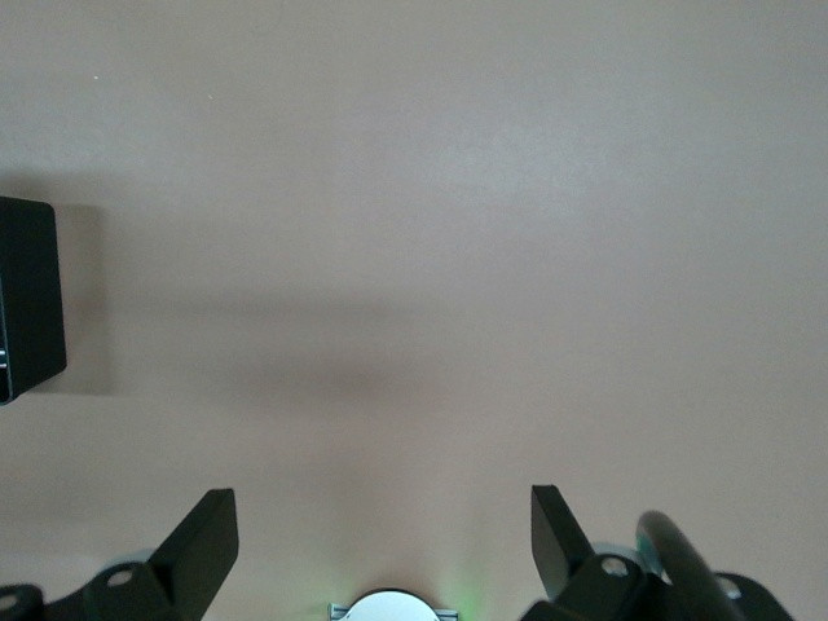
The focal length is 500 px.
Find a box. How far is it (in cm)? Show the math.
Location: (25, 298)
Edges: (33, 201), (33, 387)
Apparent span = 387 - 201 = 186 px
True span ~ 22.7 cm
Distance = focal length * true span / apparent span = 500 * 22.7 / 186 = 61.0 cm
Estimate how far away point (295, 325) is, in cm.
65.8
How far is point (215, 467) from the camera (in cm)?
70.2
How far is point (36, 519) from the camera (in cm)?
72.8
